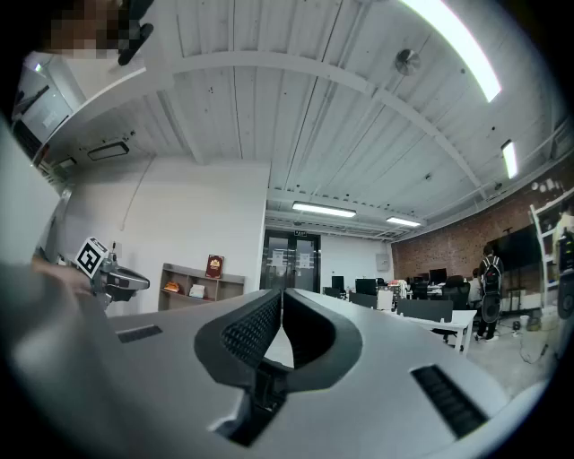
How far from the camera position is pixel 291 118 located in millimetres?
1250

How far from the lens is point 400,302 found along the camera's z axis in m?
1.389

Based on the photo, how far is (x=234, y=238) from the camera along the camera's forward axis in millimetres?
1429

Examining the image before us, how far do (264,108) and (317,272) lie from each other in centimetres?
419.2

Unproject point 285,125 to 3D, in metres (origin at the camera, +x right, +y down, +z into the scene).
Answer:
(0.000, -1.125, 1.328)

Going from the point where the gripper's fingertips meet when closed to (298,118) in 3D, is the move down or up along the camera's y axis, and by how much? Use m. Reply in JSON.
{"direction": "up", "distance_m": 1.201}

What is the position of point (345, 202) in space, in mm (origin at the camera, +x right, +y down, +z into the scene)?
(1293, -491, 2763)

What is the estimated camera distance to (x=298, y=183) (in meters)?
2.341

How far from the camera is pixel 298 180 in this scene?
7.451 ft

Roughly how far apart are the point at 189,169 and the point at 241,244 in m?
1.342

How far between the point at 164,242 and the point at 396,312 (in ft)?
10.647

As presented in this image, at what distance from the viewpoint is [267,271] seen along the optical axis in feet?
12.871

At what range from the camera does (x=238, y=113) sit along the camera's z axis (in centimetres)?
118.7

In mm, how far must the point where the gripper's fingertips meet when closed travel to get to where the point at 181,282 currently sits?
1623

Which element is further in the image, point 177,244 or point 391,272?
point 391,272

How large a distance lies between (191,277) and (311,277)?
140.43 inches

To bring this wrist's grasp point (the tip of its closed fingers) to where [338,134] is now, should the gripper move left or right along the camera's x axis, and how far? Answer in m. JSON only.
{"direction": "right", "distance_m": 0.631}

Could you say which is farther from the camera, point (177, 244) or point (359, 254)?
point (359, 254)

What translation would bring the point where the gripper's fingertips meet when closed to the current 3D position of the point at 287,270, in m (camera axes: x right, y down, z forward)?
(0.061, 1.334, 3.911)

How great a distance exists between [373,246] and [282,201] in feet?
13.394

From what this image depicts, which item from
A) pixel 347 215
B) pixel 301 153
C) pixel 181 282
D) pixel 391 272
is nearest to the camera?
pixel 181 282

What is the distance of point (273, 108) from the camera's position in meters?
1.150

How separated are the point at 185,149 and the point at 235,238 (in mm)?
1589

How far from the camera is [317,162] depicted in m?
1.843

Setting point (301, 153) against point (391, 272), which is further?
point (391, 272)

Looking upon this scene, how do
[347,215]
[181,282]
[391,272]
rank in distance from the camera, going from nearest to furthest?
[181,282] < [347,215] < [391,272]

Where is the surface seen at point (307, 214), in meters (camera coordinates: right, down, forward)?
(0.527, -0.251, 3.295)
